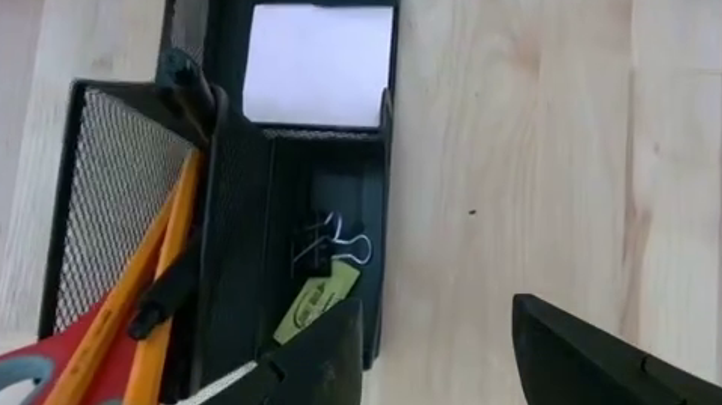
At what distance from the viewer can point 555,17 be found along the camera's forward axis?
259 millimetres

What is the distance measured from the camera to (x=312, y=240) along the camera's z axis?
247mm

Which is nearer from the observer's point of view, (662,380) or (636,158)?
(662,380)

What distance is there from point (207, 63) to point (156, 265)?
14.0cm

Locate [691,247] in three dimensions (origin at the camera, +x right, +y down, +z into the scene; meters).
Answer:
(0.164, 0.022, 0.232)

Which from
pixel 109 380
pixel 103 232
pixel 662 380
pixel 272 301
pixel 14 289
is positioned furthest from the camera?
pixel 14 289

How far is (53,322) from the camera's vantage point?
166 millimetres

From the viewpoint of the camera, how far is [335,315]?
93mm

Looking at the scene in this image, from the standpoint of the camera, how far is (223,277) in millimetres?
176

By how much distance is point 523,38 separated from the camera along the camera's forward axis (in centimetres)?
25.9

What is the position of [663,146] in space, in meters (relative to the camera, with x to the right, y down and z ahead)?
(0.155, -0.029, 0.241)

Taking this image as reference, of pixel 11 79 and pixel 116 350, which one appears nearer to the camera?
pixel 116 350

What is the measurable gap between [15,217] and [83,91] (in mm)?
148

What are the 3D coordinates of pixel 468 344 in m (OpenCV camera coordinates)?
(0.054, 0.071, 0.238)

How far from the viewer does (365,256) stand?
248 mm

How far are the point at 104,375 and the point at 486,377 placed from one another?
16.8cm

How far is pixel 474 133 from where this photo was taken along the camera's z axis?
0.835ft

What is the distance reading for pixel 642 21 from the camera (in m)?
0.252

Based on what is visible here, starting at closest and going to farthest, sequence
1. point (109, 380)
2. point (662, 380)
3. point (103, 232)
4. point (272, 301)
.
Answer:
point (662, 380) < point (109, 380) < point (103, 232) < point (272, 301)

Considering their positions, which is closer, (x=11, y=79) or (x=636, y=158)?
(x=636, y=158)

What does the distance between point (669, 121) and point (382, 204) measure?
0.154m

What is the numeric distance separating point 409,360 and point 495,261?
0.218 feet

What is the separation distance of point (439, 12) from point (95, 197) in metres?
0.192
